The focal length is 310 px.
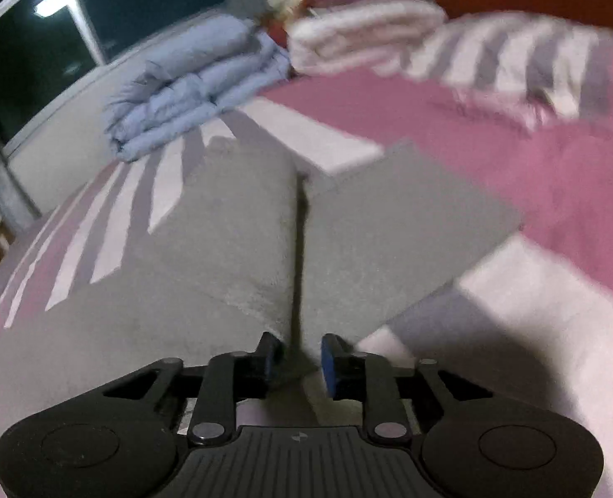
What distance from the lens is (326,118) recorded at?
16.59 inches

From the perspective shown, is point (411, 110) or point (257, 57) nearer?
point (411, 110)

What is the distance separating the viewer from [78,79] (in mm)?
1167

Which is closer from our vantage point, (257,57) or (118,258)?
(118,258)

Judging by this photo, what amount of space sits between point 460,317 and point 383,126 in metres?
0.27

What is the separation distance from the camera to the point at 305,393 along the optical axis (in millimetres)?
133

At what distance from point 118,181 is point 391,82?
0.63 m

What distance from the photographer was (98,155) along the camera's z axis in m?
1.39

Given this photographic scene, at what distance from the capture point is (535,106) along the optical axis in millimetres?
299

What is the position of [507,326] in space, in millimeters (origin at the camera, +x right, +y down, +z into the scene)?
(99, 36, 126)

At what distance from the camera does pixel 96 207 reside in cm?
54.4

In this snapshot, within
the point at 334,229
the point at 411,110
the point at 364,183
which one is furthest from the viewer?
the point at 411,110

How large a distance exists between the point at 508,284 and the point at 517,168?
13.5 cm

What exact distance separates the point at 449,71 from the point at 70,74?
182.8cm

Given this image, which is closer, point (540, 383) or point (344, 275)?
point (540, 383)

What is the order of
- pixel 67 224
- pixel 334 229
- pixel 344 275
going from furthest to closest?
1. pixel 67 224
2. pixel 334 229
3. pixel 344 275

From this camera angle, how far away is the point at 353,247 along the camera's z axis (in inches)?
7.87

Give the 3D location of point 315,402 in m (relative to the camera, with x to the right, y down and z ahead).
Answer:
(0.004, 0.071, 0.131)

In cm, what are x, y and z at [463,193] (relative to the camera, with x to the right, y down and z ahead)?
(11.6, -4.2, 20.6)

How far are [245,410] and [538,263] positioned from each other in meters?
0.18

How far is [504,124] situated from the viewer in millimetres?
275

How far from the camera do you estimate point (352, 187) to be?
0.25m

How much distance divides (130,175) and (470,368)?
71.3 centimetres
